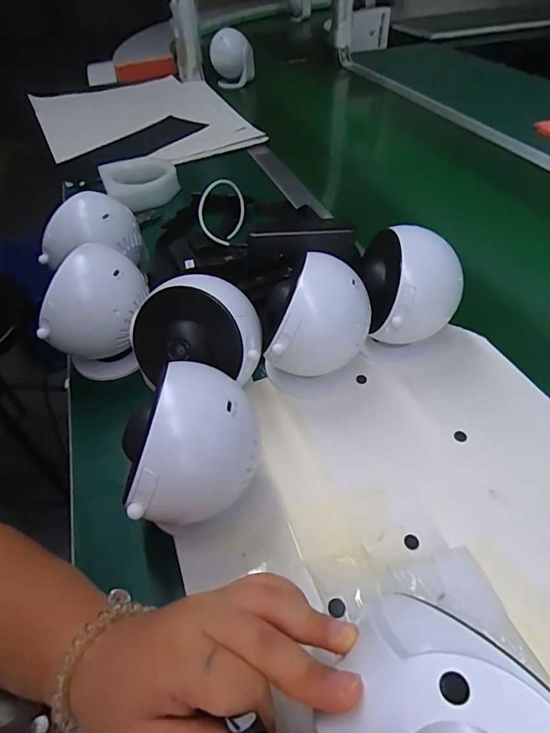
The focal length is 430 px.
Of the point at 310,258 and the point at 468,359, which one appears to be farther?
the point at 468,359

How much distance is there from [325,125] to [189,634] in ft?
4.721

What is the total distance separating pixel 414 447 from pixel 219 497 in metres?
0.182

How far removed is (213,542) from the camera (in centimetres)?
32.5

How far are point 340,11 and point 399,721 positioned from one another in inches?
59.77

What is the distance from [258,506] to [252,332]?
132 mm

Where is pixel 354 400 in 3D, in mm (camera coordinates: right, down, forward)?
(75, 32, 410)

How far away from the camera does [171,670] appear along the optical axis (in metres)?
0.181

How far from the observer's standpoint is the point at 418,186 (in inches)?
56.15

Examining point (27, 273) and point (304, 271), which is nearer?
point (304, 271)

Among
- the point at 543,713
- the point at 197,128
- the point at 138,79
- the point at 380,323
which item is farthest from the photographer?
the point at 138,79

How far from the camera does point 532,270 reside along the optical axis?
44.86 inches

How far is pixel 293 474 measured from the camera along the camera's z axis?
35.5cm

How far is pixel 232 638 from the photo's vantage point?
186 millimetres

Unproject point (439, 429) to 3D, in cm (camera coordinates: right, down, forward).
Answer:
(14.7, 5.6, 38.7)

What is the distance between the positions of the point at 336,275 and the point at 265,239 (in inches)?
7.33

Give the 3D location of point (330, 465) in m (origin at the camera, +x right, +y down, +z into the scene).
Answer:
(0.047, 0.083, 0.362)

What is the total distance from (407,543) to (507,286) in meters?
1.090

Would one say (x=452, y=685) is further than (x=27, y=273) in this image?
No

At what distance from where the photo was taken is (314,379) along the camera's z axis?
0.431 meters

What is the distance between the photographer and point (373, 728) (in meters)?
0.160

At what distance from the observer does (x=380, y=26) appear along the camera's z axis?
5.495ft

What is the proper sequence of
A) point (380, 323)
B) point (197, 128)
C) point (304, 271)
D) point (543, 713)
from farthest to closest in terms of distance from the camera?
point (197, 128), point (380, 323), point (304, 271), point (543, 713)
